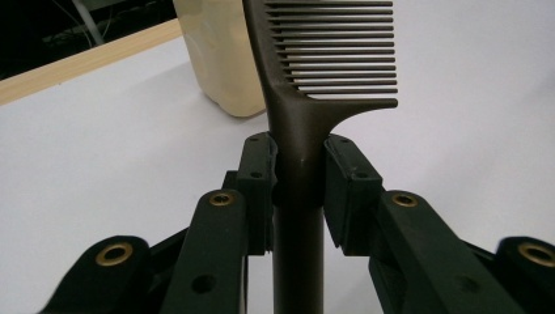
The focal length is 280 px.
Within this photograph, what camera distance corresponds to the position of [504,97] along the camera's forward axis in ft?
0.88

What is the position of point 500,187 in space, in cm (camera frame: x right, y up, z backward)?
(16.4, -2.3, -20.6)

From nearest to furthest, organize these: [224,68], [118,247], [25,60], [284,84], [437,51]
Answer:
1. [118,247]
2. [284,84]
3. [224,68]
4. [437,51]
5. [25,60]

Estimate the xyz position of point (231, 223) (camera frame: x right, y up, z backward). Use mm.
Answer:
(-10, -15, -64)

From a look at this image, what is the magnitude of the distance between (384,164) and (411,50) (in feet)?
0.59

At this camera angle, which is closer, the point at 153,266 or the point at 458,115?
the point at 153,266

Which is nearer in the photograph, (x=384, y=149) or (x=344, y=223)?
(x=344, y=223)

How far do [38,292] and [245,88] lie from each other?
0.622 ft

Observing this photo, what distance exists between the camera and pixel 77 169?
0.23 m

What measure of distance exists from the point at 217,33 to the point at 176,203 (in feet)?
0.41

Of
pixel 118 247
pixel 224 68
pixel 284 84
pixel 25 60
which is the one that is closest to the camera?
pixel 118 247

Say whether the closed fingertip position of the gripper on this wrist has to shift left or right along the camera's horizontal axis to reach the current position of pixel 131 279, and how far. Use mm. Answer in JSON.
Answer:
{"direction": "left", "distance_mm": 38}

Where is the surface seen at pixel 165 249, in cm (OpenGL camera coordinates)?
(-2.7, -2.3, -6.9)

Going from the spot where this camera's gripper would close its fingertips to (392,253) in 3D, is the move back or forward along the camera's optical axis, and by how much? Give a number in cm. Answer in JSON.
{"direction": "back", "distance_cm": 4.3}

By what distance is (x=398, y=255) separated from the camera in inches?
2.44

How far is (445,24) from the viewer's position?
1.186 feet

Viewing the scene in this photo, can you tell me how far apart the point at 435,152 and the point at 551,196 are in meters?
0.08

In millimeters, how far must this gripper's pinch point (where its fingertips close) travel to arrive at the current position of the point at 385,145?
146

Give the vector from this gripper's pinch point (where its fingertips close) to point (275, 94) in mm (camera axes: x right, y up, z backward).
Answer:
(-11, 28, 12)

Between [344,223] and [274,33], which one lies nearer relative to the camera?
[344,223]

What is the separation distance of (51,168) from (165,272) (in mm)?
226

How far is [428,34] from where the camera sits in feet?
1.14

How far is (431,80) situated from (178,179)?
0.861 ft

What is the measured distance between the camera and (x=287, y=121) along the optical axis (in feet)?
0.33

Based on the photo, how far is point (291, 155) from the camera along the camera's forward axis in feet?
0.32

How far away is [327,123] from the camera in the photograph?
10.1 cm

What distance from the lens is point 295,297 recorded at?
0.330 feet
